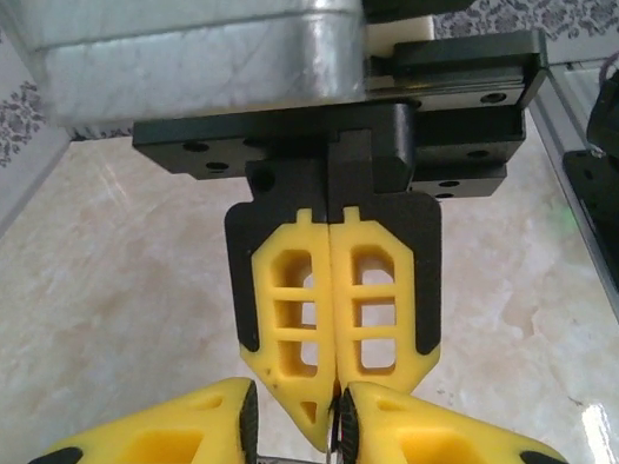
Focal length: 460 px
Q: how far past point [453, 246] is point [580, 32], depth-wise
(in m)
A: 0.169
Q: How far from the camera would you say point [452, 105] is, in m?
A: 0.119
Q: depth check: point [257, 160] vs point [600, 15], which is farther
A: point [600, 15]
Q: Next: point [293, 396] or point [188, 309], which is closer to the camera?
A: point [293, 396]
